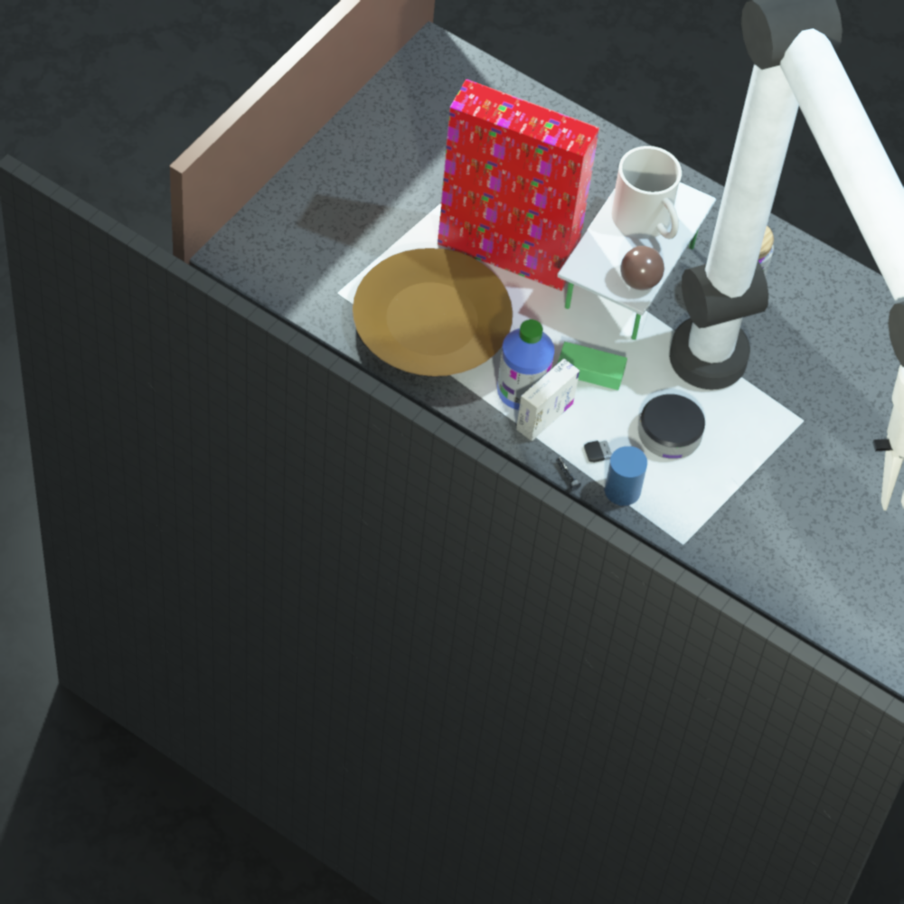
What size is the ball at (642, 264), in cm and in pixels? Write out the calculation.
Actual size: about 5.6 cm
Opposite edges: (642, 246), (642, 289)
Size in the image = 289 - 246 = 43 px
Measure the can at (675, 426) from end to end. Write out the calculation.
Actual size: about 8.3 cm
Opposite edges: (640, 418), (703, 434)
Size in the image = sqrt((703 - 640)^2 + (434 - 418)^2) = 65 px
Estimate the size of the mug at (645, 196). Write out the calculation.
Actual size: about 12.2 cm
Opposite edges: (644, 239), (648, 147)
Size in the image = sqrt((648 - 644)^2 + (239 - 147)^2) = 92 px
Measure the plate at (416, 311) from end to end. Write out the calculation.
Actual size: about 21.3 cm
Opposite edges: (353, 311), (512, 311)
Size in the image = 512 - 353 = 159 px
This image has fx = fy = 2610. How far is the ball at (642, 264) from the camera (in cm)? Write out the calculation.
Depth = focal length * actual size / size in the image = 2610 * 5.6 / 43 = 339.9 cm
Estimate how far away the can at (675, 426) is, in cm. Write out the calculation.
Depth = focal length * actual size / size in the image = 2610 * 8.3 / 65 = 333.3 cm
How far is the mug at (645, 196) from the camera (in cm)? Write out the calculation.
Depth = focal length * actual size / size in the image = 2610 * 12.2 / 92 = 346.1 cm
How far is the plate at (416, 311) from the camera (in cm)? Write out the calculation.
Depth = focal length * actual size / size in the image = 2610 * 21.3 / 159 = 349.6 cm
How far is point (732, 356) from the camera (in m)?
3.456
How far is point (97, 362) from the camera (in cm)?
318.0
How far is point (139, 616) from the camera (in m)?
3.634
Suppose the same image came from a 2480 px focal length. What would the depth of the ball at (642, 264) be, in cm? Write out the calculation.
Depth = focal length * actual size / size in the image = 2480 * 5.6 / 43 = 323.0 cm
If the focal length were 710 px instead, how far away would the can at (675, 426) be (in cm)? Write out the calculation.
Depth = focal length * actual size / size in the image = 710 * 8.3 / 65 = 90.7 cm
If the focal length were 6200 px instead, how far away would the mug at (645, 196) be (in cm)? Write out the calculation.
Depth = focal length * actual size / size in the image = 6200 * 12.2 / 92 = 822.2 cm
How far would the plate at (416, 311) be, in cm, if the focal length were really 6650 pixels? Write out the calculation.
Depth = focal length * actual size / size in the image = 6650 * 21.3 / 159 = 890.8 cm
